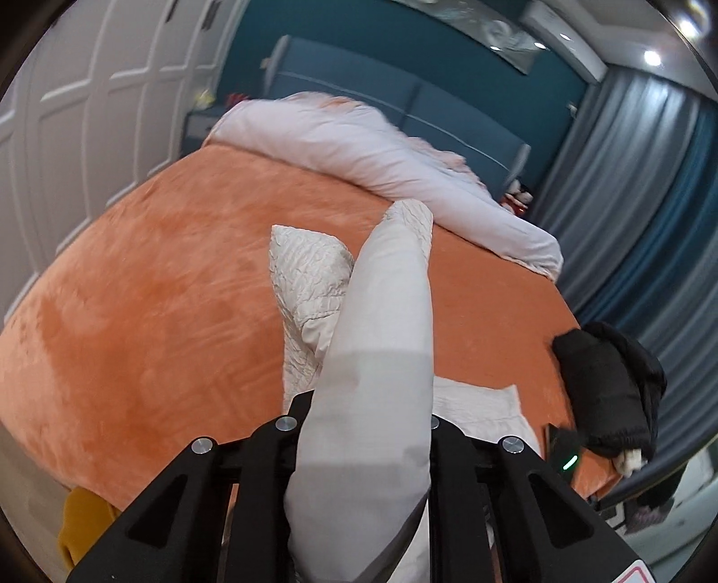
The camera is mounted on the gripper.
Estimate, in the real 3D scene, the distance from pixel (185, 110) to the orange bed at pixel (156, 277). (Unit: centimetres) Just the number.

166.0

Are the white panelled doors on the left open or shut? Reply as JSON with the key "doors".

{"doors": "shut"}

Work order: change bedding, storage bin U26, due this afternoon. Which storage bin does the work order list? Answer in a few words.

Bin U26

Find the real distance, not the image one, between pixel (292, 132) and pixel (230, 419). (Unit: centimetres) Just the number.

95.0

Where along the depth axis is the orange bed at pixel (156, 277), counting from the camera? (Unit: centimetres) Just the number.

37.5

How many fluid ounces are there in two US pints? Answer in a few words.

32 fluid ounces

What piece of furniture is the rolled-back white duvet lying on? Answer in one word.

Bed

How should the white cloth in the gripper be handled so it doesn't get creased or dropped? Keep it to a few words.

Grip gently, lift slowly, lay flat

